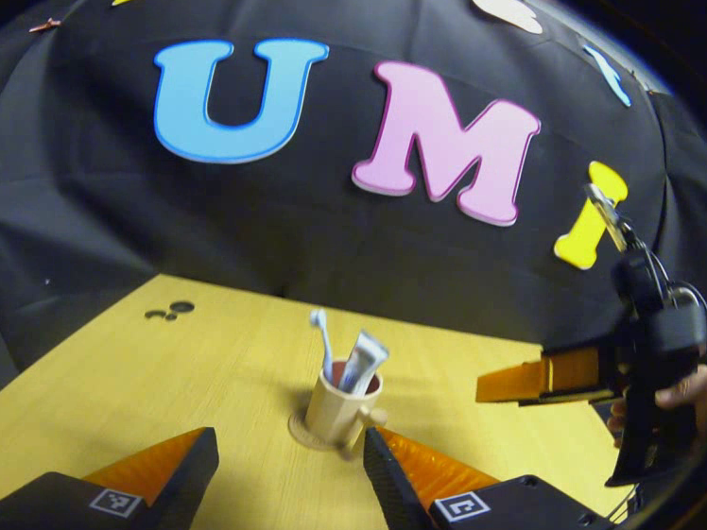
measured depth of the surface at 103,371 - 12 in
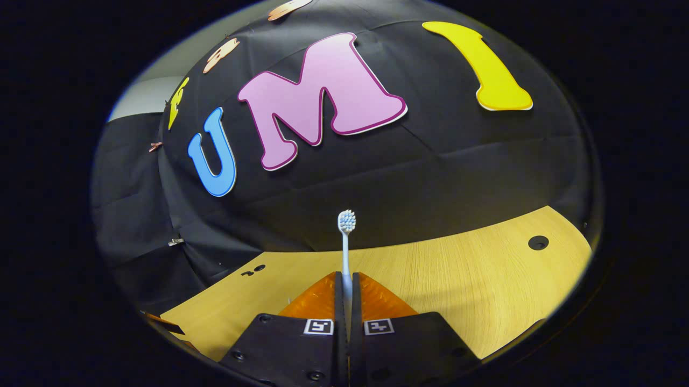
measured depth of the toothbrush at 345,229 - 6 in
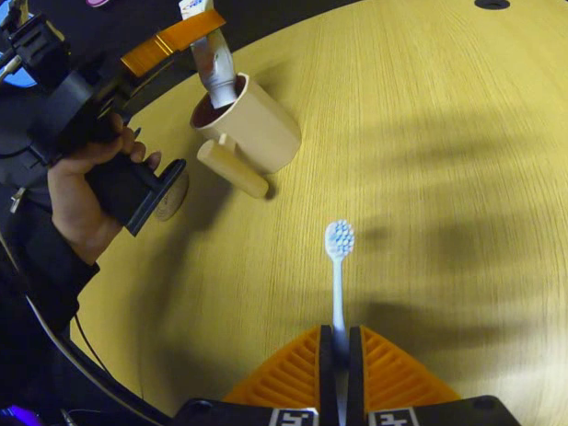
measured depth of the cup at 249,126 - 11 in
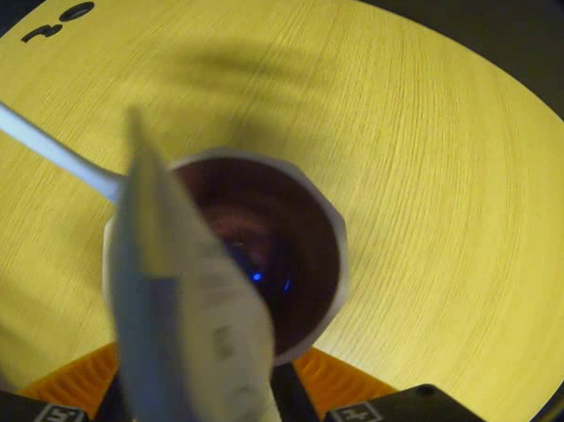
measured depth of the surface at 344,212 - 8 in
